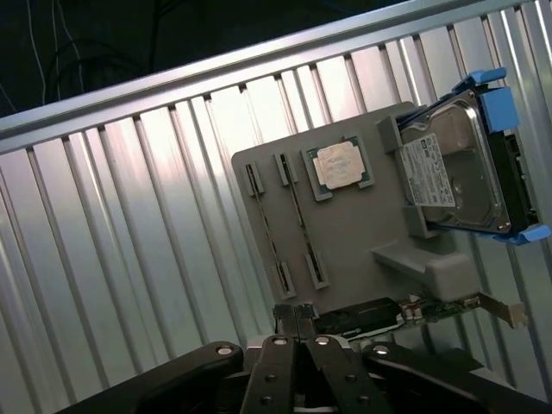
Estimate the camera's range to the point at x=71, y=396. No need to be exact.
Its depth is about 37 cm.
does the point at x=505, y=196 exceed 40 cm in distance from the camera
(yes/no)
no
depth of the point at x=411, y=122
No need to be exact.
It's 31 cm away.
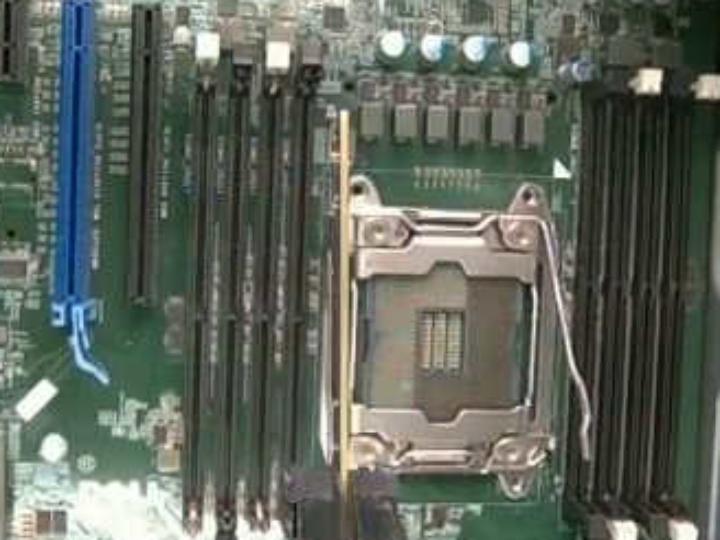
Estimate the camera's range to the point at x=593, y=497. No need to be exact.
Its depth is about 29 cm.
does the point at x=380, y=91 exceed 10 cm in distance from the camera
(yes/no)
yes
depth of the point at x=683, y=358
No need to be exact.
It's 30 cm away.
